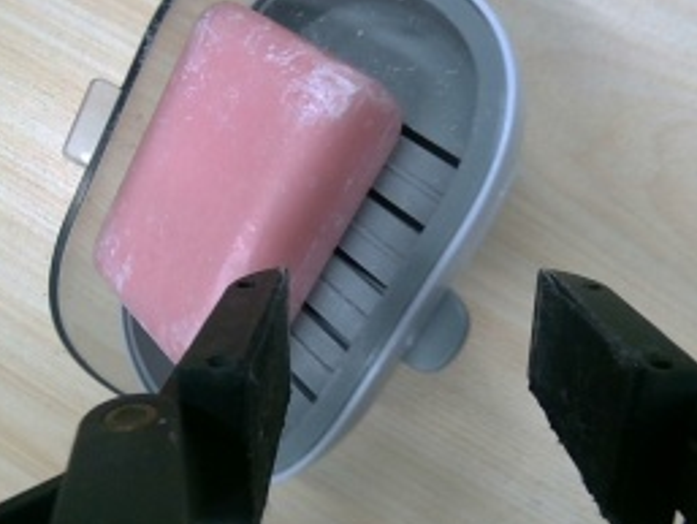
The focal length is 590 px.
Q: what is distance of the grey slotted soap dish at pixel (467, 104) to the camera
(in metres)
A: 0.135
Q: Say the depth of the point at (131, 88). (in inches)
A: 7.5
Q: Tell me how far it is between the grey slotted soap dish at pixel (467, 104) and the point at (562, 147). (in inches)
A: 1.9
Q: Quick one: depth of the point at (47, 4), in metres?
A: 0.194
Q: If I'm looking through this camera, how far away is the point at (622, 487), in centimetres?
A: 7.4
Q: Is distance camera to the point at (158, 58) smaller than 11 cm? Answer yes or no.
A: no
